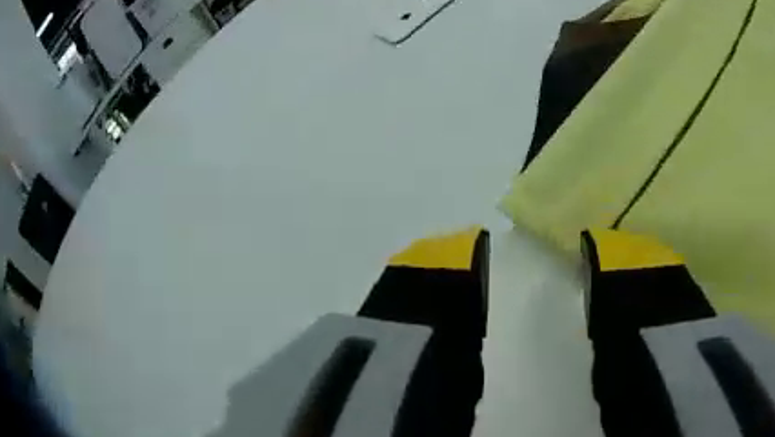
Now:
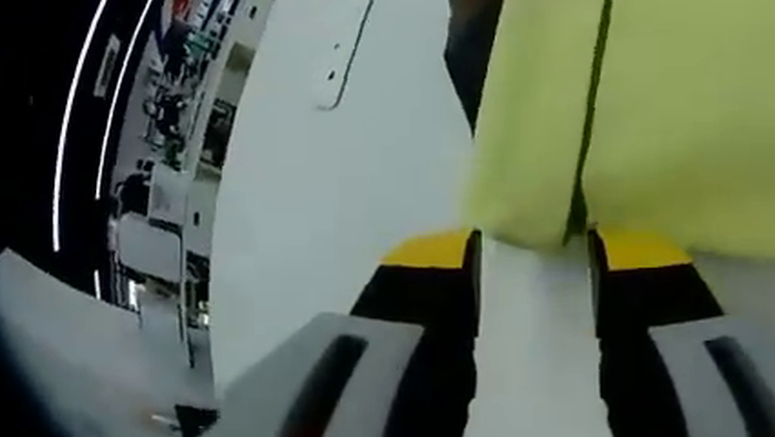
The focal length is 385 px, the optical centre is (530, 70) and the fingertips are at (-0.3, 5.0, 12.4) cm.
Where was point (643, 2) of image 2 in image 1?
[726, 116]
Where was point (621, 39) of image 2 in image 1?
[699, 134]
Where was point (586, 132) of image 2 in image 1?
[644, 188]
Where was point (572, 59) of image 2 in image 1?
[657, 129]
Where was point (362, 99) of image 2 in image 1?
[433, 55]
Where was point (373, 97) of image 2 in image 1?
[445, 60]
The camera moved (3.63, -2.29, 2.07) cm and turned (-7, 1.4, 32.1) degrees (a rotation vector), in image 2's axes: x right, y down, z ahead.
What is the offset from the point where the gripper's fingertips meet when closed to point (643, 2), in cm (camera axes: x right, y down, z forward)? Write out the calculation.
Same point in image 1: (726, 116)
Lens distortion: too large to triangulate
Estimated depth: about 14.2 cm
Right of the camera: about 4.3 cm
Down from the camera: about -2.6 cm
From the fingertips = (right, down, depth) - fingertips = (4.3, -2.6, 14.2) - (-0.3, 5.0, 12.4) = (4.6, -7.6, 1.8) cm
If I closed now, would that point be between the fingertips? no
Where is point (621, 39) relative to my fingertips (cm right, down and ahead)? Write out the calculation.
Same point in image 1: (699, 134)
Lens distortion: too large to triangulate
Estimated depth: about 14.0 cm
Right of the camera = (x - centre x) * depth / focal length = (621 - 530) * 14.0 / 385 = 3.3 cm
Down from the camera = (y - centre y) * depth / focal length = (39 - 70) * 14.0 / 385 = -1.1 cm
From the fingertips = (right, down, depth) - fingertips = (3.3, -1.1, 14.0) - (-0.3, 5.0, 12.4) = (3.6, -6.1, 1.6) cm
If I closed now, would that point be between the fingertips? no
